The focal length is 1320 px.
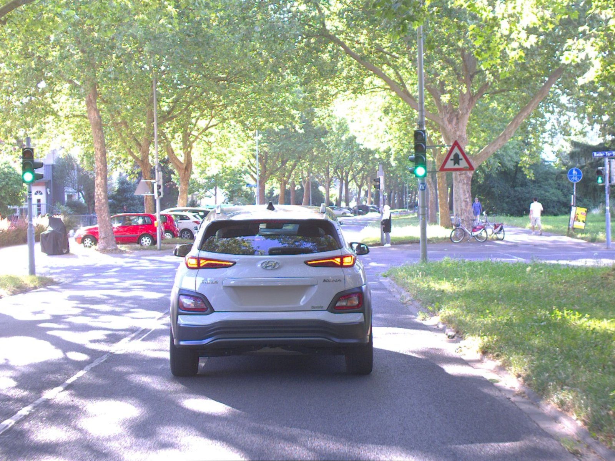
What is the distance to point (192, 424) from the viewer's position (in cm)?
946

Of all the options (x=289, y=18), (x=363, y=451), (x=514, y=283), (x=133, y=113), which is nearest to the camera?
(x=363, y=451)

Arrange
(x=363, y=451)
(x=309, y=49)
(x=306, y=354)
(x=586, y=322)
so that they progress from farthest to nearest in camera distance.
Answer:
(x=309, y=49) → (x=586, y=322) → (x=306, y=354) → (x=363, y=451)

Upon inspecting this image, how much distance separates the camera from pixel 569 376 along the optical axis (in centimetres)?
1070

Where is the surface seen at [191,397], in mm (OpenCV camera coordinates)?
(-951, 1357, 10783)

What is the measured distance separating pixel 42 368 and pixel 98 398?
2.52 meters

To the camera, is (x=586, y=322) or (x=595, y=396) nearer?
(x=595, y=396)

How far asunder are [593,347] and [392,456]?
4.65 m

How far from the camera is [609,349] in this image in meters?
12.1

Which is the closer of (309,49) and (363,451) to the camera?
(363,451)

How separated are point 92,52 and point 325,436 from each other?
40.3 meters

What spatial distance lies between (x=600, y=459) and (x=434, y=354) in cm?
568

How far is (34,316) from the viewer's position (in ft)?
66.2

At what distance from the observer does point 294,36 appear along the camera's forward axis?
45966 mm

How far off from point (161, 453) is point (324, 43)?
3978 cm

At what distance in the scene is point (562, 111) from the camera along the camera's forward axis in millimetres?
64991

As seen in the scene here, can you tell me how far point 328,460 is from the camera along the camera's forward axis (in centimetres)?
814

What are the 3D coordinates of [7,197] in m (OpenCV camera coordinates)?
(-15.62, -1.72, 68.43)

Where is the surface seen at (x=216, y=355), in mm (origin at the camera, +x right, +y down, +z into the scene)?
(-763, 1038, 11044)

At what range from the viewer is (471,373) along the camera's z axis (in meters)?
12.1

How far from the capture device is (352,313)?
11.1 meters

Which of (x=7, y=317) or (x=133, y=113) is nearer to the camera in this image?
(x=7, y=317)

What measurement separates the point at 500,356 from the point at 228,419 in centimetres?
400
